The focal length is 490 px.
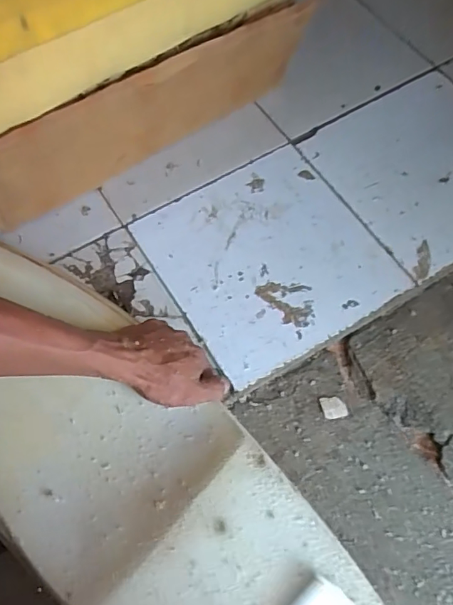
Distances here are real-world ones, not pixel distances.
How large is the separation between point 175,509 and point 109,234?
398 mm

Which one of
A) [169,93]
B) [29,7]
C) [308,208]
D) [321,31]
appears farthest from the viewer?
[321,31]

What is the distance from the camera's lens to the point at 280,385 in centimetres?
63.4

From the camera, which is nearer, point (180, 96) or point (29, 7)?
point (29, 7)

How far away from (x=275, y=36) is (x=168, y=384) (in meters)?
0.488

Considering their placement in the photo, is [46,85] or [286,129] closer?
[46,85]

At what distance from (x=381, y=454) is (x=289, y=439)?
109 mm

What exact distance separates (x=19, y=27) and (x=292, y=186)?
421 mm

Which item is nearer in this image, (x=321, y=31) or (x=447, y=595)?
(x=447, y=595)

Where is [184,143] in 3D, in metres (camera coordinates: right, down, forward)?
(-0.066, -0.238, 0.748)

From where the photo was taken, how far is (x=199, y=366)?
502mm

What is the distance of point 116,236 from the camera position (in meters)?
0.687

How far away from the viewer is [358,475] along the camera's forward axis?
59.1 cm

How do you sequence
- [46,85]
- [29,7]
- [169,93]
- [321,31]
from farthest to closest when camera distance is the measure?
[321,31] > [169,93] > [46,85] > [29,7]

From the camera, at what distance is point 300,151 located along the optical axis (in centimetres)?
77.6

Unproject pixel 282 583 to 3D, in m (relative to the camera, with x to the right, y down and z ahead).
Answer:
(0.047, 0.244, 0.423)

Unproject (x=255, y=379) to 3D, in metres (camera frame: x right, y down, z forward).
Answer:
(0.034, 0.098, 0.626)

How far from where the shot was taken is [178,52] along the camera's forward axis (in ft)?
1.998

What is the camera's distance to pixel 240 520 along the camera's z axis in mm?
436

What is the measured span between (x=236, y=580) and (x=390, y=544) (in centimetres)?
22.7

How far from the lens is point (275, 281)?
2.240 ft

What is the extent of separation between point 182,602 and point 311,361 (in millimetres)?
339

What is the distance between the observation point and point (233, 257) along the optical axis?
2.265ft
